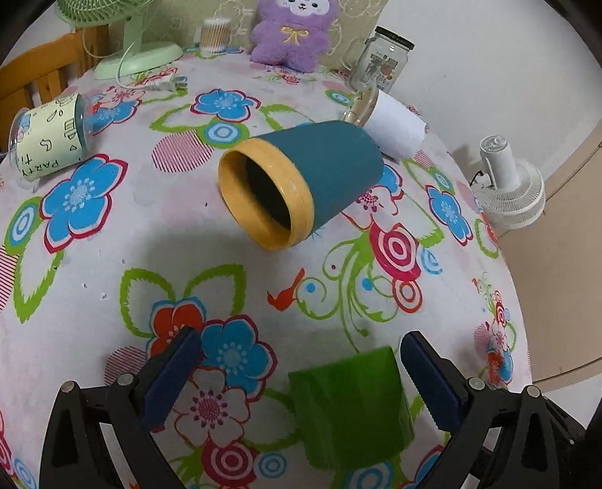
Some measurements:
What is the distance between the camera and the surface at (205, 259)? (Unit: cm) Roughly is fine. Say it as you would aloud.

Thirteen centimetres

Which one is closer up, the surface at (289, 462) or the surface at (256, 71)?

The surface at (289, 462)

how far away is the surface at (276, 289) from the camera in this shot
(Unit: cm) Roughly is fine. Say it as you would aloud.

Fourteen centimetres

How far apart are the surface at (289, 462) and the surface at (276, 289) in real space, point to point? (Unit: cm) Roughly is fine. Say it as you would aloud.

Ten centimetres

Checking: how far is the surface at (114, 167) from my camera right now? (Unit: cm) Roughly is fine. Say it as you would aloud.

Fourteen centimetres

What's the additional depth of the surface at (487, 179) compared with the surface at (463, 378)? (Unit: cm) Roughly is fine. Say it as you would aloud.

Forty-six centimetres

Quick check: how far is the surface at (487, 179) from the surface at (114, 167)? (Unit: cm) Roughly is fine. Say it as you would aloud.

Eighty centimetres

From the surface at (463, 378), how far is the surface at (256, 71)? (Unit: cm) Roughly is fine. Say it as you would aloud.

Forty-two centimetres

